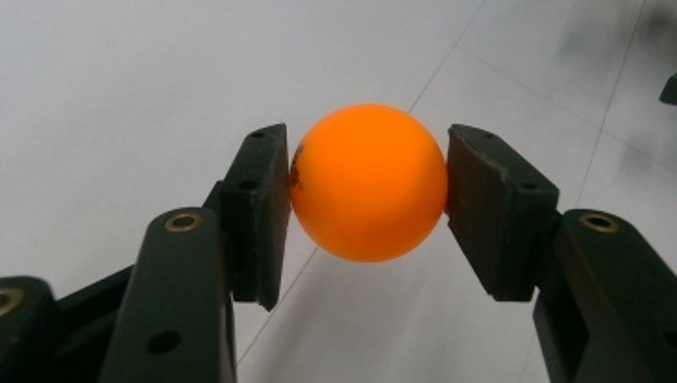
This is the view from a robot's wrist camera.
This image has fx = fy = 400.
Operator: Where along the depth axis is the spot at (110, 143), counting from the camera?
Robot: 16.6cm
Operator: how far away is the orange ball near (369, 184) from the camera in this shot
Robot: 10.2cm
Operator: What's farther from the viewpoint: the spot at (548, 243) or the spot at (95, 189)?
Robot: The spot at (95, 189)
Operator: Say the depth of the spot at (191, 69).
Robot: 19.0cm
